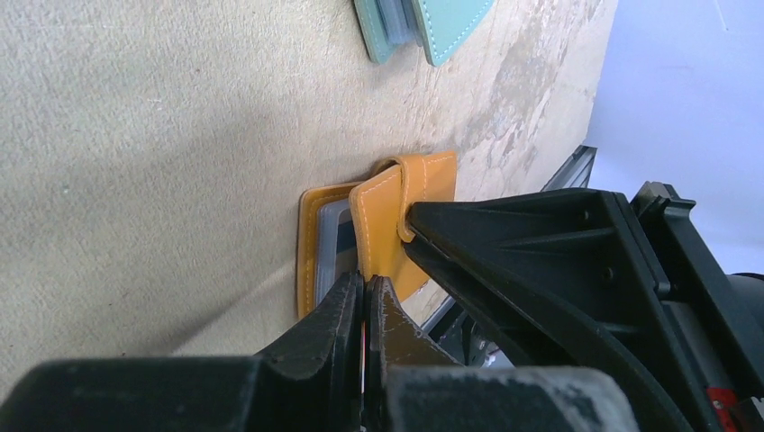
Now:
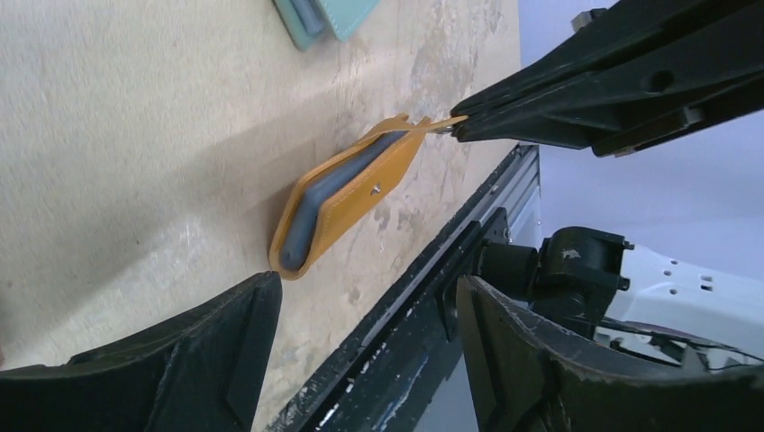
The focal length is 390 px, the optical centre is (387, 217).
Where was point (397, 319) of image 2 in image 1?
hidden
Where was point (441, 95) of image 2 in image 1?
[519, 104]
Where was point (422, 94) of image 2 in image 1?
[500, 104]
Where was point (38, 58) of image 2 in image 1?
out of view
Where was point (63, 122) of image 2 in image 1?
[9, 214]
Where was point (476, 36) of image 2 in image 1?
[571, 26]
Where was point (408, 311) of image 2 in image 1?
hidden
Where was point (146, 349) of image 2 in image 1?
on the gripper
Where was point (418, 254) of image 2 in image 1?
hidden
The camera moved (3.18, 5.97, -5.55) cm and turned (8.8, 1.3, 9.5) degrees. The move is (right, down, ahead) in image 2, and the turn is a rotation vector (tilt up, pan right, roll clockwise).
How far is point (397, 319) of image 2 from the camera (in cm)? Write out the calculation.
Match in image 1: hidden, so can't triangulate
Depth by eye ≈ 34.3 cm
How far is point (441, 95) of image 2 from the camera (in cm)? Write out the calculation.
Match in image 1: (519, 104)
Lens distortion: small
Corrected for the turn = (519, 104) rotated by (-8.8, -1.3, -9.5) degrees = (490, 148)
Parallax in y = 148 - 95 = 53 px
Pixels from centre = 148 - 217 = -69 px
Depth = (focal length * move down - pixels from centre * move ahead) / parallax = (390 * 5.97 - (-69) * (-5.55)) / 53 = (2328.3 - 382.95) / 53 = 1945.35 / 53 = 36.7 cm
